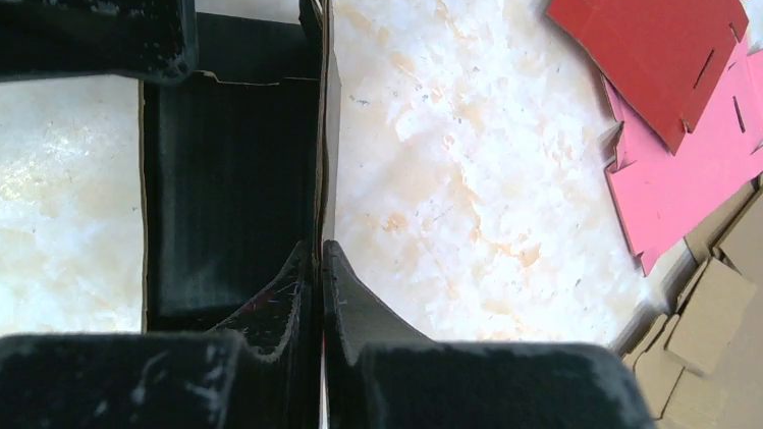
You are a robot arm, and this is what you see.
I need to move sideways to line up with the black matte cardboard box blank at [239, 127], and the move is 1.5 in to the left.
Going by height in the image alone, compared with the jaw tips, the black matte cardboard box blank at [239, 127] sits higher.
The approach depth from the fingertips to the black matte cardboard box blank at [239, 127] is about 3.0 in.
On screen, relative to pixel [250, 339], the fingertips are higher.
